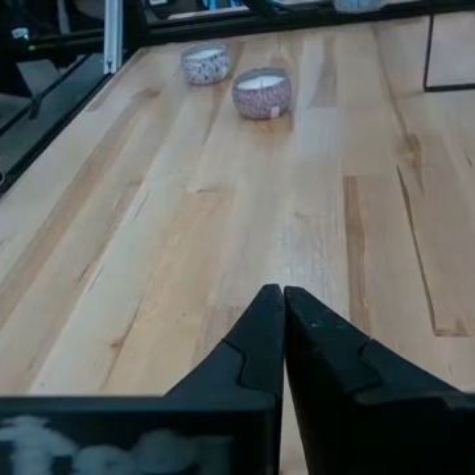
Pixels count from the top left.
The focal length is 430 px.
Prompt: Check this for me: is the small cup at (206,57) narrower than 3.7 in? Answer yes or no.
Response: Yes

Prompt: In camera terms, the target is the small cup at (206,57): what left/right, up/down and forward/back move should the white candle at (268,79) make to get there?
Response: Left: 2.9 in, then up: 2.3 in, then forward: 3.3 in

